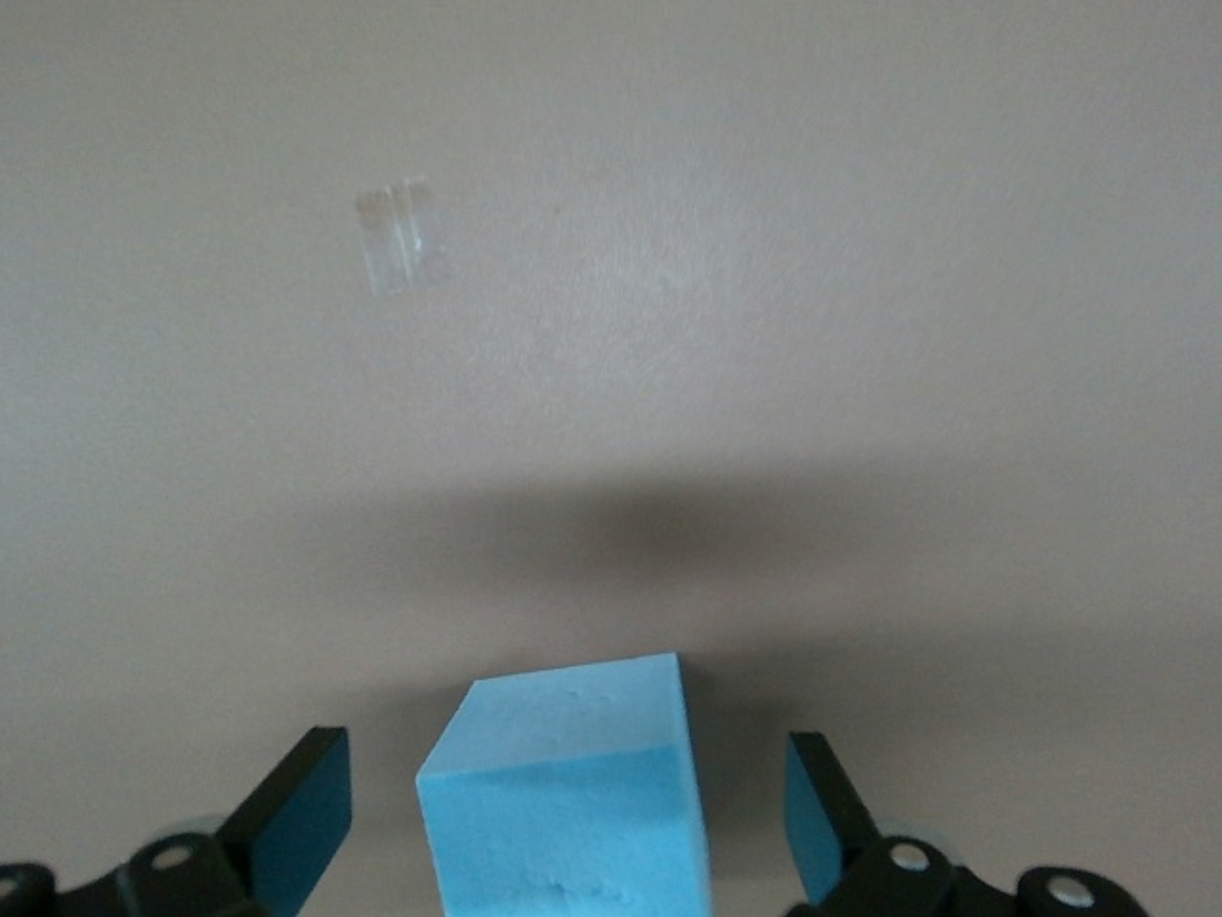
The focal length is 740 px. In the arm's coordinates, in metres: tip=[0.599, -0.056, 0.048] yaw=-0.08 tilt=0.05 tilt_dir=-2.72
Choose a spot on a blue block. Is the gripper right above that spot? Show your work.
Blue block: pixel (569, 788)
Going straight down, the gripper lands at: (570, 746)
Offset right in the image ≈ 0.002 m
Offset up in the image ≈ 0.002 m
Image right, in the arm's axes = (cos(yaw), sin(yaw)) = (cos(-0.08), sin(-0.08)) = (0.997, -0.080)
Image up, in the arm's axes = (-sin(yaw), cos(yaw)) = (0.080, 0.997)
Move = offset right × image right + offset up × image up = 0.002 × (0.997, -0.080) + 0.002 × (0.080, 0.997) = (0.002, 0.002) m
Target = tip + move = (0.599, -0.056) + (0.002, 0.002) = (0.601, -0.054) m
Distance to move = √(0.002² + 0.002²) = 0.003 m
Lined up (within 0.02 m)? 0.003 < 0.02, so yes
